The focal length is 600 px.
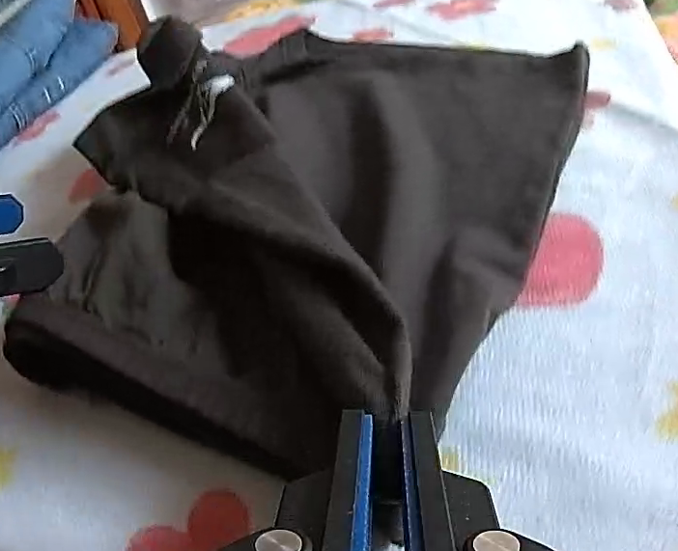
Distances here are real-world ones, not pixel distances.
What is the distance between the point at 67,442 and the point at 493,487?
0.465 feet

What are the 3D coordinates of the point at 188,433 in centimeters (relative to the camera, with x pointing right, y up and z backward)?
(-4.6, -4.8, -17.3)

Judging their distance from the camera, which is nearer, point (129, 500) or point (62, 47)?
point (129, 500)

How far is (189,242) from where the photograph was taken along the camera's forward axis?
21.3 cm

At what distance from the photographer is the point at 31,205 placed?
337 millimetres

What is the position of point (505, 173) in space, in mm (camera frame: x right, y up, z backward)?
(63, 39, -220)

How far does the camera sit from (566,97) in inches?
9.70

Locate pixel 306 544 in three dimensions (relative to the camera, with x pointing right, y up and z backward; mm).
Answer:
(-5, -37, -77)

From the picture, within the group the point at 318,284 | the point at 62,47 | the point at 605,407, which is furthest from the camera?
the point at 62,47

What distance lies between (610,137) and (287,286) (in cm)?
15.1

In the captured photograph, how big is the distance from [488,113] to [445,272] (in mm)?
101

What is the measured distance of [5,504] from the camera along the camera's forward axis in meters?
0.174

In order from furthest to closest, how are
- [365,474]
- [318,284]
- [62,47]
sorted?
[62,47], [318,284], [365,474]

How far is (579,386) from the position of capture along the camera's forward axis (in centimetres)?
15.0

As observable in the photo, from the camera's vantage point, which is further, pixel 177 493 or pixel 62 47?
pixel 62 47

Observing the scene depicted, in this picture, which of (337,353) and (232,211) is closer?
(337,353)

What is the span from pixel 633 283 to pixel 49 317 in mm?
187

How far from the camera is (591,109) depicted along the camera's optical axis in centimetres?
24.6

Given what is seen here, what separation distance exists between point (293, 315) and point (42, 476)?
10.6 centimetres

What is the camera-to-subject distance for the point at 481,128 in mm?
244

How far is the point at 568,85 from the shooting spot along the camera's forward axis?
25.3 centimetres

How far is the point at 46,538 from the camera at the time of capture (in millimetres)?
159

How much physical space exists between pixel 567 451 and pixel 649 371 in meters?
0.034
